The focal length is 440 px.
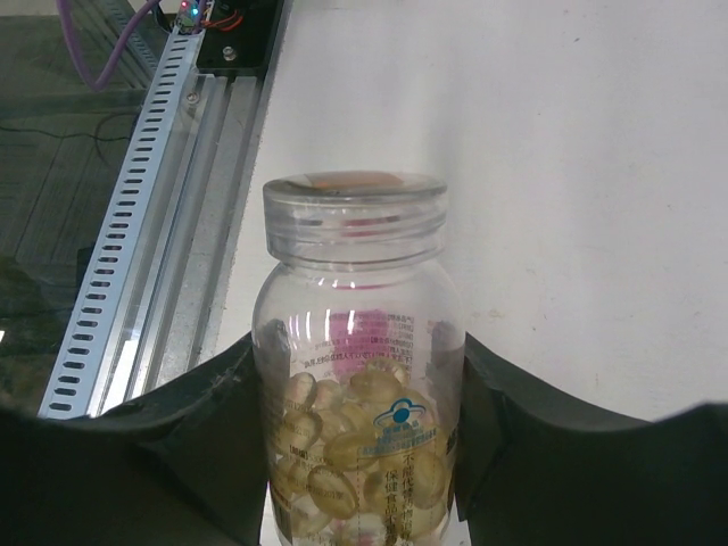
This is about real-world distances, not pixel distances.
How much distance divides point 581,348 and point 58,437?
1.021ft

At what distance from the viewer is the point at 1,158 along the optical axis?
3.184 feet

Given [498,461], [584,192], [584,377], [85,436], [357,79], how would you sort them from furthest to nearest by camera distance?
[357,79] → [584,192] → [584,377] → [498,461] → [85,436]

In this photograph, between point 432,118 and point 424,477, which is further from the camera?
point 432,118

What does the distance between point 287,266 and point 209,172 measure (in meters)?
0.332

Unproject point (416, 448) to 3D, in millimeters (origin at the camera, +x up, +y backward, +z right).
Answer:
(-36, -92, 11)

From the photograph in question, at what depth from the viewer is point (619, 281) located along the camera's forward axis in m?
0.310

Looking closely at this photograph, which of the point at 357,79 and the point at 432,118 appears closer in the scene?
the point at 432,118

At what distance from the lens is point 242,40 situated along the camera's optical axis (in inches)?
16.80

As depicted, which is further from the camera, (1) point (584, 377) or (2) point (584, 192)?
(2) point (584, 192)

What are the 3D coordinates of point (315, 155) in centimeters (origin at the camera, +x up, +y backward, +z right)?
(10.3, -37.5, -4.3)

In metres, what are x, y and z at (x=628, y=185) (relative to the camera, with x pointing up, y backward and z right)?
(0.069, -0.336, 0.201)

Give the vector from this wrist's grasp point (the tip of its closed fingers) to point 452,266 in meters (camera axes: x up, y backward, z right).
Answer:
(0.025, -0.178, 0.065)

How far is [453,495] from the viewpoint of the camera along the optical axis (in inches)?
4.49

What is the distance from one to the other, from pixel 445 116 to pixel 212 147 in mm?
207

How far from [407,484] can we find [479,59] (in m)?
0.395

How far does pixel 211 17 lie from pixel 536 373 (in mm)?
449

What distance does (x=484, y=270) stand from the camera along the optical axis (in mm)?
324

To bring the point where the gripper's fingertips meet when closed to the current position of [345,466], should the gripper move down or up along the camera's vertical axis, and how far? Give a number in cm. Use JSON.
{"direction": "down", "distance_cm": 2.2}

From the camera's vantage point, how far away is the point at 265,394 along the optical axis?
10.1 centimetres

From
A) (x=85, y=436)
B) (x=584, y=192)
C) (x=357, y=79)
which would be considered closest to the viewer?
(x=85, y=436)

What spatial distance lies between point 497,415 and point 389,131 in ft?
1.082

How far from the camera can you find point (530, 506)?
68mm

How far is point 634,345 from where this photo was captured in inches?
11.59

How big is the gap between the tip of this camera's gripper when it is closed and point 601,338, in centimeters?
22.1

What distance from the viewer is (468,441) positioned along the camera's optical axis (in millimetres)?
106

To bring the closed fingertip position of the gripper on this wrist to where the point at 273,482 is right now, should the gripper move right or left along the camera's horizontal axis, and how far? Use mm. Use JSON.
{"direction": "left", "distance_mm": 21}
